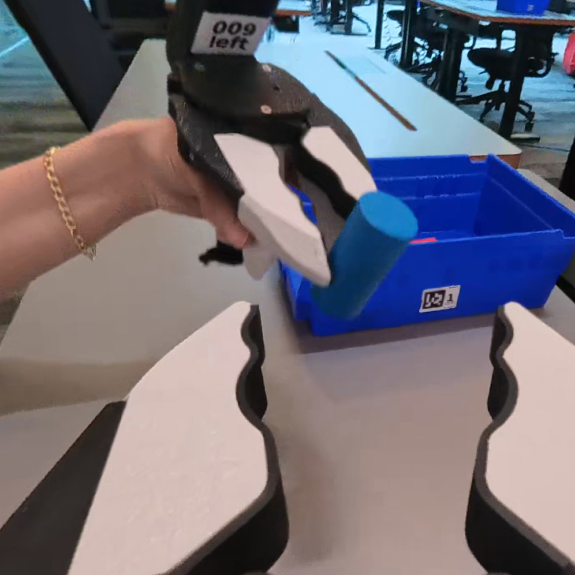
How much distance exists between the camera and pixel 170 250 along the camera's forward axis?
60.9cm

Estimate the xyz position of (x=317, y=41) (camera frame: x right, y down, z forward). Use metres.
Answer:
(0.139, -0.907, 1.847)

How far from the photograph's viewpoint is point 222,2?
0.252 m

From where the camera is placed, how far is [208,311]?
1.648ft

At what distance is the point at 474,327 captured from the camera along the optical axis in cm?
45.7

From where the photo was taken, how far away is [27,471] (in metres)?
0.356

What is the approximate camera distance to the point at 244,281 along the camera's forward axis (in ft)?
1.795

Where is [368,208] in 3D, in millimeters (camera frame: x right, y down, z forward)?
(37, -34, 203)

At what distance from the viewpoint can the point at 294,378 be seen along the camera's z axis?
41.4 cm

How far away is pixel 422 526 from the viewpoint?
28.8 cm

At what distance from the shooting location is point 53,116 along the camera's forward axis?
3.691 meters

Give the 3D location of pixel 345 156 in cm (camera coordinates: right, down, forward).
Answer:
(3.6, -7.2, 26.6)
